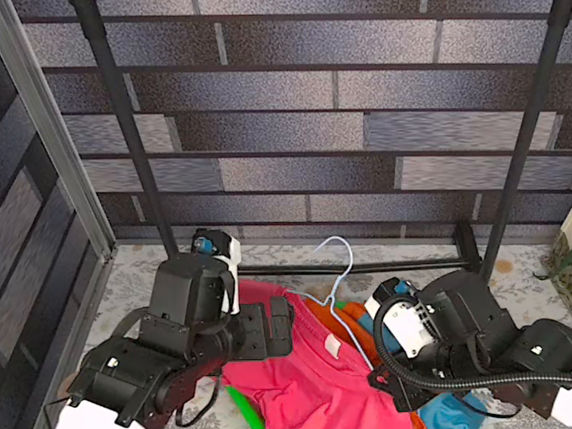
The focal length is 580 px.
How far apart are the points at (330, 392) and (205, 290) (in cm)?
31.4
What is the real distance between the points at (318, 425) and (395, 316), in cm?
22.0
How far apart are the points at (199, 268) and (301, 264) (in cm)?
68.2
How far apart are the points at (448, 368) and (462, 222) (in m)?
0.682
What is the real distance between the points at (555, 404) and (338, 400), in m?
0.335
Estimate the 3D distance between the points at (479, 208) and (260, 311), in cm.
72.0
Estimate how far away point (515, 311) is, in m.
1.128
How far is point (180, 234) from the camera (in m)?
1.260
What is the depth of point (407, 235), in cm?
127.2
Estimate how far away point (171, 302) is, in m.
0.513
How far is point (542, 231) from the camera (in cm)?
126.6
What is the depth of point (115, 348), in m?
0.492
